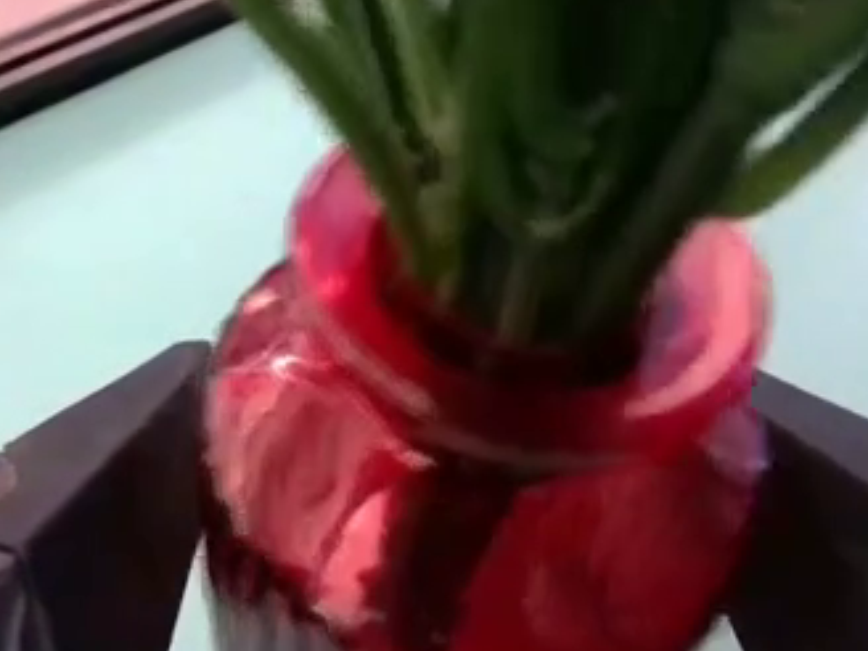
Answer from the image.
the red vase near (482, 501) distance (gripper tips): 3.8 centimetres.
